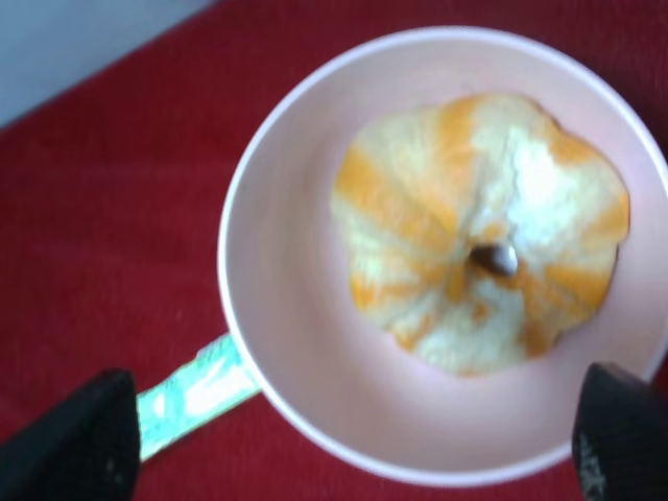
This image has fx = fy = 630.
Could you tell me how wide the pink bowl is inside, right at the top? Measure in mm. 139
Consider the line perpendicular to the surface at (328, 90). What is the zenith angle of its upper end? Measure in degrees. 71
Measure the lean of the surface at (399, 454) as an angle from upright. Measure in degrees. 15
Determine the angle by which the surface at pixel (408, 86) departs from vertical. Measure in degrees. 18
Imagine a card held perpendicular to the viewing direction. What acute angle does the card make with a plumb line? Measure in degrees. 78
